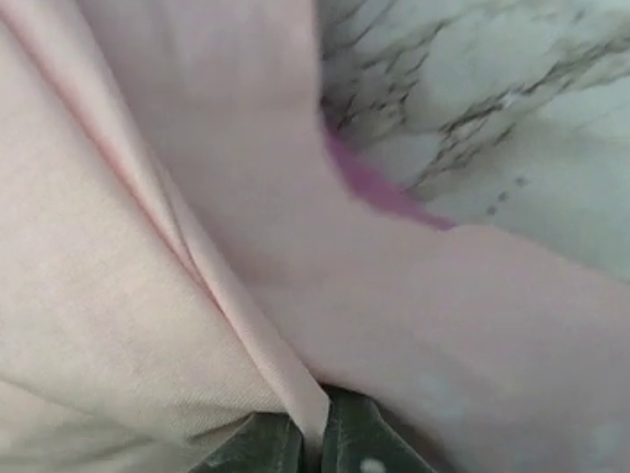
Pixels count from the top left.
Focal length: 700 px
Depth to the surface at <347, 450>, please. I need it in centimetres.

9.1 centimetres

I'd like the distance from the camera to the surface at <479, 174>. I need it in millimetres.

322 millimetres

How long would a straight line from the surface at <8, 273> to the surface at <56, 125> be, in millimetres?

35 millimetres

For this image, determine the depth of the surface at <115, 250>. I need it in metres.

0.150 metres

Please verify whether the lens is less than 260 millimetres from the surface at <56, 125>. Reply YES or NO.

YES

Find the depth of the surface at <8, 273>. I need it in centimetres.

15.8 centimetres

